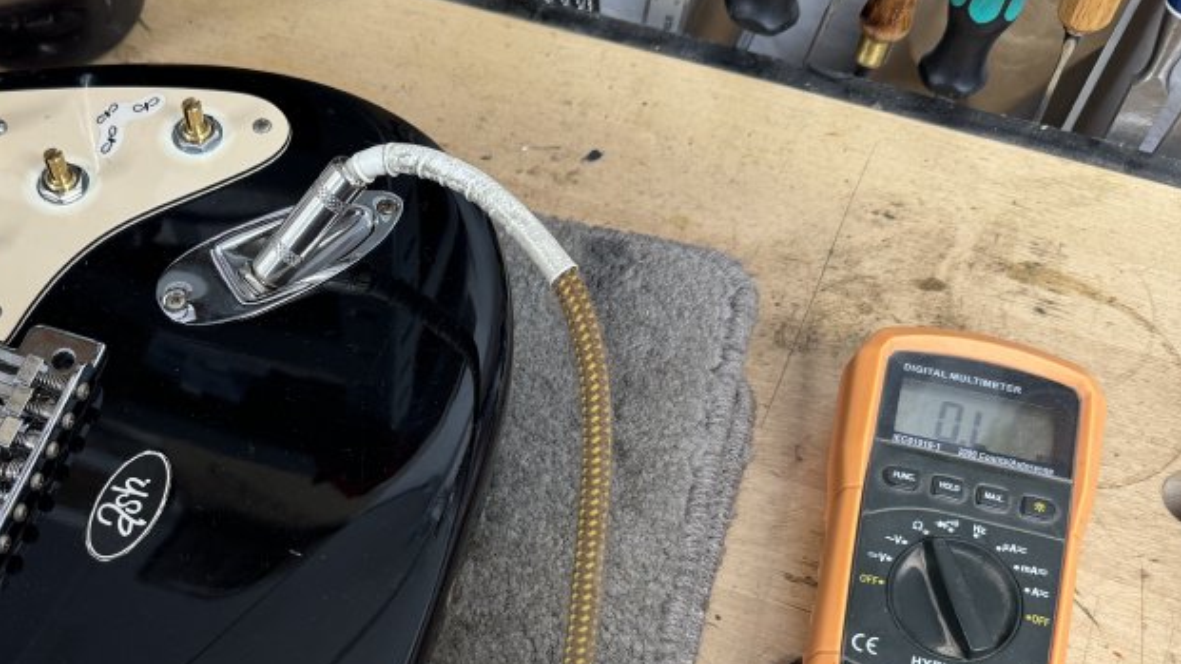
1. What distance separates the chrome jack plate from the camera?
19.5 inches
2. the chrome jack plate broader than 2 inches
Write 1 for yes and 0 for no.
0
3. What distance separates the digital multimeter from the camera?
18.1 inches
